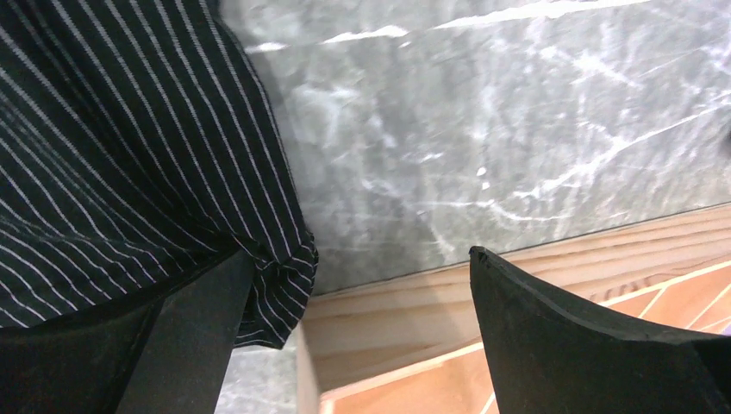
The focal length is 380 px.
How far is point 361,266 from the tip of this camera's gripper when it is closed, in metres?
0.042

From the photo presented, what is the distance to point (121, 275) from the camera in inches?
5.19

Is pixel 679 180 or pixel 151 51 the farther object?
pixel 679 180

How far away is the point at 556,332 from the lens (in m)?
0.076

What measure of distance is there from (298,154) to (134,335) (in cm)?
7.9

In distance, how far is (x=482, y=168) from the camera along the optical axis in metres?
0.179

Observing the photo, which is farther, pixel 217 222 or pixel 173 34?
pixel 217 222

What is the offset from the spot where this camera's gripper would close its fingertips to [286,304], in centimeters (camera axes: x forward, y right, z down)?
(0.9, -3.1, 2.3)

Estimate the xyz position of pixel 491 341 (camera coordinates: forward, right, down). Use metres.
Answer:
(0.117, 0.038, 0.043)

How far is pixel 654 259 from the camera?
0.244 m

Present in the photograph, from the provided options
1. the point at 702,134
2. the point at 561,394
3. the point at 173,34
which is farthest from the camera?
the point at 702,134

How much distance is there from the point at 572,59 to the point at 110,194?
18.3 cm

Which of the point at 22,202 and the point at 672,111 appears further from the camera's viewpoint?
the point at 672,111

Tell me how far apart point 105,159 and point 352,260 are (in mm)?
108

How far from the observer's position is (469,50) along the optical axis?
13.8cm

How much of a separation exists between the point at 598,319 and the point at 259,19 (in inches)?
4.46

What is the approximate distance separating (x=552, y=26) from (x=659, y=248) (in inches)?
7.65

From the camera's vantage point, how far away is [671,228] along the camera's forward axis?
0.906 ft

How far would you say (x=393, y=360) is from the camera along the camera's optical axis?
0.538ft

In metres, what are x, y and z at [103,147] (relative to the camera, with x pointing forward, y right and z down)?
(0.109, -0.079, -0.017)

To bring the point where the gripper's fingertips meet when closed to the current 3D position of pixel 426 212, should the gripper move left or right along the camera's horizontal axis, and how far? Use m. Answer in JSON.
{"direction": "right", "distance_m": 0.032}

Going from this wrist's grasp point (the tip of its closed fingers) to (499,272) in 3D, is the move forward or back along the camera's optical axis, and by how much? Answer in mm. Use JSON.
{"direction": "back", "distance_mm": 38}

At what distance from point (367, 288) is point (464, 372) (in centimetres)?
13.0

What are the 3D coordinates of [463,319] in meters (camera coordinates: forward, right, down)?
(0.186, 0.045, 0.057)

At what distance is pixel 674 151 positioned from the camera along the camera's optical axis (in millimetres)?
236

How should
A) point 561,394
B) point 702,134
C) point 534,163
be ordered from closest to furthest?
1. point 561,394
2. point 534,163
3. point 702,134

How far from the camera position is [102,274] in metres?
0.130
